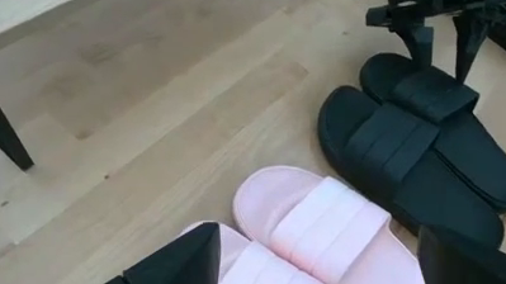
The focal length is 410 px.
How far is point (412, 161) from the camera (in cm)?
40.1
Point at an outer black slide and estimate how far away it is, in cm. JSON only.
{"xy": [455, 150], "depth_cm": 46.4}
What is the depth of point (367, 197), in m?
0.43
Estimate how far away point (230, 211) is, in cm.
40.1
